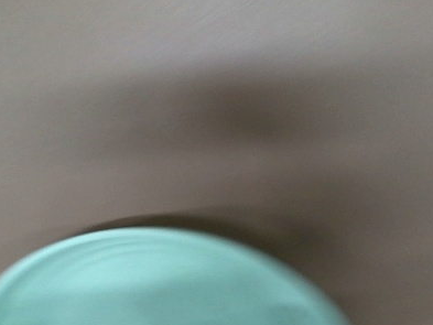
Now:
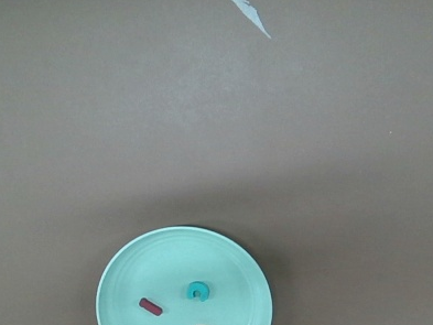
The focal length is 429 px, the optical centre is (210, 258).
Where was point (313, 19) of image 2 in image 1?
out of view
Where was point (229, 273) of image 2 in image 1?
out of view
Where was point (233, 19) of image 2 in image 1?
out of view
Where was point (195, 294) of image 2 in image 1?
out of view
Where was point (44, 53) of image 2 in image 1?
out of view
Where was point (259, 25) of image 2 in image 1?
out of view
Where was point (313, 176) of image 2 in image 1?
out of view
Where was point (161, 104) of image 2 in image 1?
out of view
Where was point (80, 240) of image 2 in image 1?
out of view
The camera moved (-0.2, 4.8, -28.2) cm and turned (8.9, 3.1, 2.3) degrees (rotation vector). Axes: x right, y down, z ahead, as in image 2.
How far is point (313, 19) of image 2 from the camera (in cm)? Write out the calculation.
In image 1: out of view, so can't triangulate
Estimated depth: about 41.7 cm
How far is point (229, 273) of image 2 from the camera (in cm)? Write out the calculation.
In image 1: out of view, so can't triangulate
Estimated depth: about 48.6 cm
